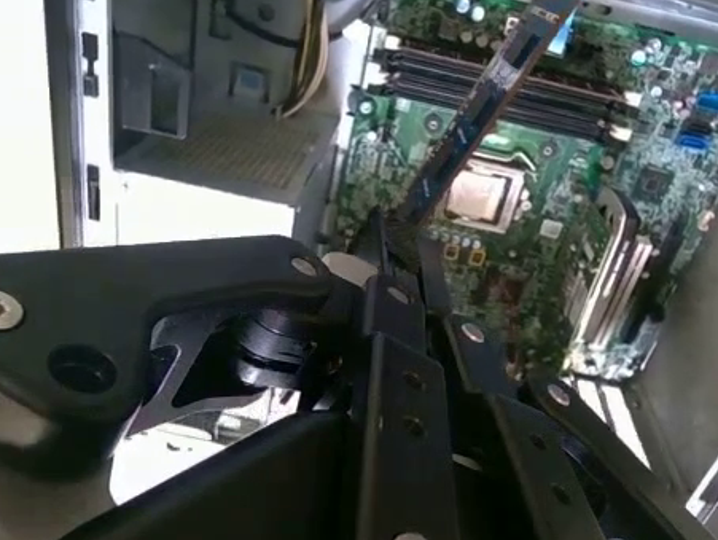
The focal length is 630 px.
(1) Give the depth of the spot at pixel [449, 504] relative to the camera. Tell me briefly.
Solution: Maybe 7.1 centimetres.
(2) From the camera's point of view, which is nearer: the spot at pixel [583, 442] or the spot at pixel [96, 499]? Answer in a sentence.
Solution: I'd say the spot at pixel [96, 499].
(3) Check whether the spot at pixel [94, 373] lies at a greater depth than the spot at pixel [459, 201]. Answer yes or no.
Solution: No
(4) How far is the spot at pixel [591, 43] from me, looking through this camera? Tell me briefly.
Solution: 36.2 centimetres.
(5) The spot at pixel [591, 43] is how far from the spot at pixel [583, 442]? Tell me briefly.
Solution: About 32.2 centimetres apart.
